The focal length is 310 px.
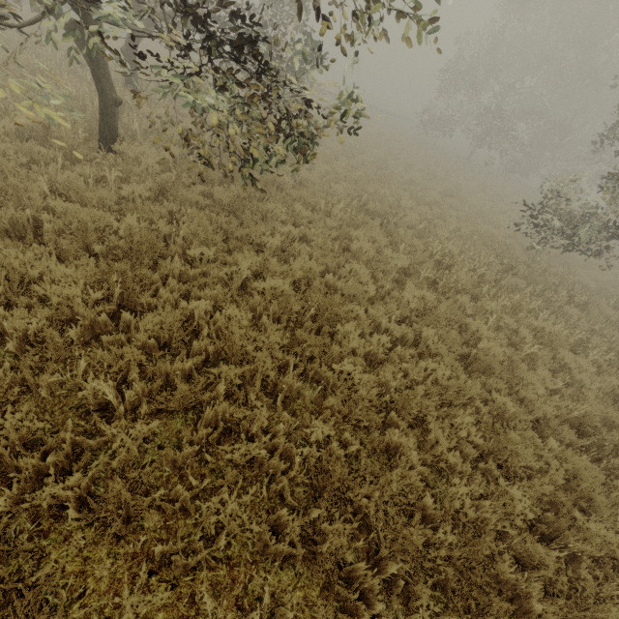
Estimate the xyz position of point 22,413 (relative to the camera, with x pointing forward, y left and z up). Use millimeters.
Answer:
(3178, 2944, -1068)

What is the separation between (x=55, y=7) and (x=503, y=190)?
27.1 metres

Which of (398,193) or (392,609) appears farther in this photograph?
(398,193)

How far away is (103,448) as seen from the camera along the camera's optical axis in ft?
10.4

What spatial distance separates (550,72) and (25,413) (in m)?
34.3

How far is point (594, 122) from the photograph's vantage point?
91.9ft

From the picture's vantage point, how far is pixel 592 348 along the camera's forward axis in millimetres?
7602

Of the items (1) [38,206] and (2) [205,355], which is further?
(1) [38,206]

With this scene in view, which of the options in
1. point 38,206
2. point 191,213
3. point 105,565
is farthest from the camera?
point 191,213

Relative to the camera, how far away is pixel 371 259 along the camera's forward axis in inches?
280

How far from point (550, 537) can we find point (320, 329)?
4.24 m

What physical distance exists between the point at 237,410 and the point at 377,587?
213 centimetres

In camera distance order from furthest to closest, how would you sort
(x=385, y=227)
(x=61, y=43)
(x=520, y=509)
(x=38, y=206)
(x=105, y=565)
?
(x=61, y=43), (x=385, y=227), (x=38, y=206), (x=520, y=509), (x=105, y=565)

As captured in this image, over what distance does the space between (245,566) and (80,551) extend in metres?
1.39

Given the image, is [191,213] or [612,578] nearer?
[612,578]

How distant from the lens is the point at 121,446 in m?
3.02

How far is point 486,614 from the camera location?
123 inches

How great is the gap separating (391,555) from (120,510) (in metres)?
2.60

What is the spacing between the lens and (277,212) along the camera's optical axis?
24.6ft

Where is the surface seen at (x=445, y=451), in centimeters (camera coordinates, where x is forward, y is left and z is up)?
(399, -175, -183)

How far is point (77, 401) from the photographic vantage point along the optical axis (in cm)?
343

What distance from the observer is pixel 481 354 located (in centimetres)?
568

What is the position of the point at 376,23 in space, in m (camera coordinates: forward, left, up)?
(3.32, -0.72, 3.06)
